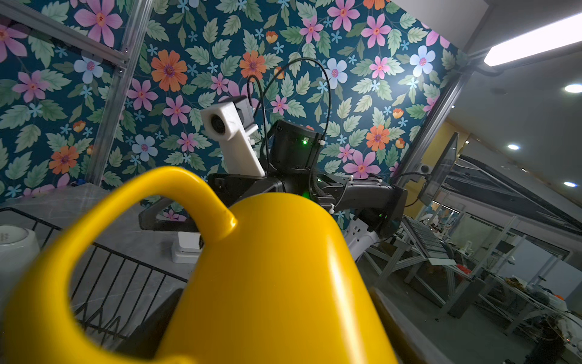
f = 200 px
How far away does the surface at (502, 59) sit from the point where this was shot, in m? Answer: About 0.570 m
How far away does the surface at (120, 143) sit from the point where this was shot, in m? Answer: About 0.722 m
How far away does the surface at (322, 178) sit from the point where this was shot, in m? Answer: About 0.367 m
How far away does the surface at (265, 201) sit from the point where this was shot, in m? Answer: About 0.097 m
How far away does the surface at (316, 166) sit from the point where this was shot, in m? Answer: About 0.313 m
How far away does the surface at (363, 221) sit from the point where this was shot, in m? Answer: About 0.489 m
